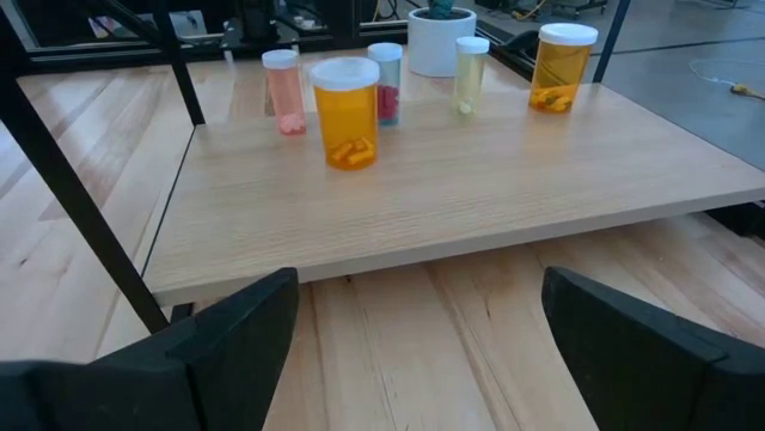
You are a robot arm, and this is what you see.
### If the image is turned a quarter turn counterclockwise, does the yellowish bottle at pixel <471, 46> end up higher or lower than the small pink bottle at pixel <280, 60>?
higher

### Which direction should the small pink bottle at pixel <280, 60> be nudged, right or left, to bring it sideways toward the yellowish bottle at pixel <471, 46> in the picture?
right

